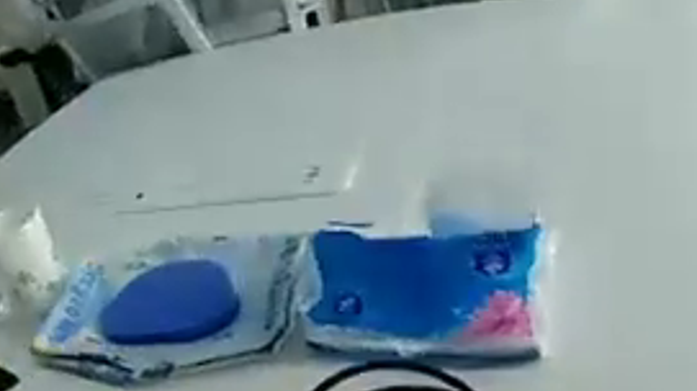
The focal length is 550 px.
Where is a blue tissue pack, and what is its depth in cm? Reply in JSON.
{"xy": [425, 297], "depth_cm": 30.5}
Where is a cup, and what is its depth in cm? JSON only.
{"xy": [14, 237], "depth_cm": 37.0}
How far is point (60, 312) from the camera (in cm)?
38.0
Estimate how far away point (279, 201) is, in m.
0.486
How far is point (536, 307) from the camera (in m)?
0.295
